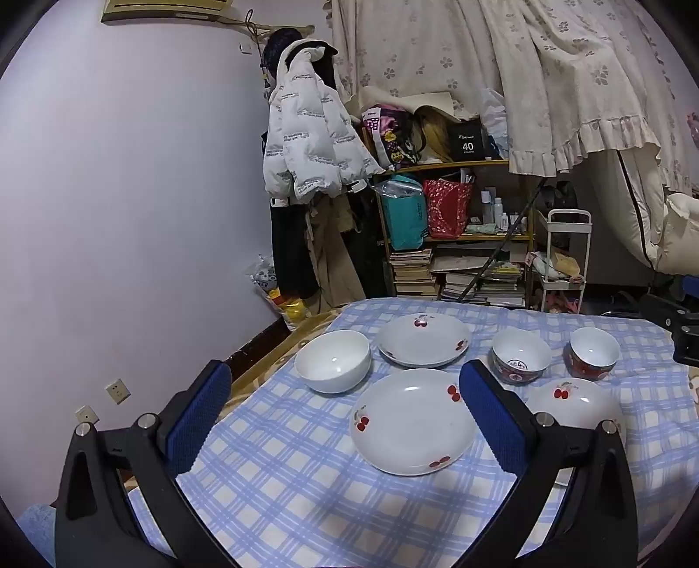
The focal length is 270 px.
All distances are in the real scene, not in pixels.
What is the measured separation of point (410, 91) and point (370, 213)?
69.8 cm

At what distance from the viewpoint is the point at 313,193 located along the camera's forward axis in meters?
0.911

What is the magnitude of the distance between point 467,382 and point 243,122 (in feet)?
4.918

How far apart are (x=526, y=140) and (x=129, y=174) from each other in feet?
5.026

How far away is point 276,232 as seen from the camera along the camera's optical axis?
1.181m

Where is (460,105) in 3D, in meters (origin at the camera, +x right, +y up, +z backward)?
(0.564, 0.882, -1.025)

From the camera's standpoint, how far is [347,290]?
1325 mm

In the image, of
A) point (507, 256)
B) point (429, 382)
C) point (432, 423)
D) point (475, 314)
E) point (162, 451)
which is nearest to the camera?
point (162, 451)

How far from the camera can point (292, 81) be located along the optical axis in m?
0.857

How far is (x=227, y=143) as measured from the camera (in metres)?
1.103

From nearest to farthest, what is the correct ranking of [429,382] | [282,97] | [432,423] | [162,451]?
[162,451] → [432,423] → [429,382] → [282,97]

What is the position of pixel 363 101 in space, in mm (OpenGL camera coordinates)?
(88, 943, -1154)

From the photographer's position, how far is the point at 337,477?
29.2 centimetres

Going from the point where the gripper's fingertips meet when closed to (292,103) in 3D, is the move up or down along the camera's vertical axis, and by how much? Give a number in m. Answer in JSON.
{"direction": "up", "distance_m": 0.725}

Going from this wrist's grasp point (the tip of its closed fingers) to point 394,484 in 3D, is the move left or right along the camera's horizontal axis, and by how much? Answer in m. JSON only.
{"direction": "right", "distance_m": 0.061}

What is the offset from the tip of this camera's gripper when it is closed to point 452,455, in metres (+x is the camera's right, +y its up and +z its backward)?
(0.138, -0.186, -0.148)

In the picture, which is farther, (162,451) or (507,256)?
(507,256)

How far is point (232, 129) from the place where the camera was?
110.6 centimetres

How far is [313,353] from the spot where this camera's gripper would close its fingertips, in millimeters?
385

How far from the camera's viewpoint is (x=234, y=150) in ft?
3.748

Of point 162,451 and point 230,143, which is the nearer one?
point 162,451

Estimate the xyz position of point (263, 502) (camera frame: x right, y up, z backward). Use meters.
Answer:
(-0.110, -0.288, -0.258)

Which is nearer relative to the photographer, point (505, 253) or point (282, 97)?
point (282, 97)

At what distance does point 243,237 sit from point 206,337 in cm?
51.0

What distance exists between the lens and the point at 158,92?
74.1 cm

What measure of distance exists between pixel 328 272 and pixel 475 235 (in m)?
0.708

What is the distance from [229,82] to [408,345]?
1.482 metres
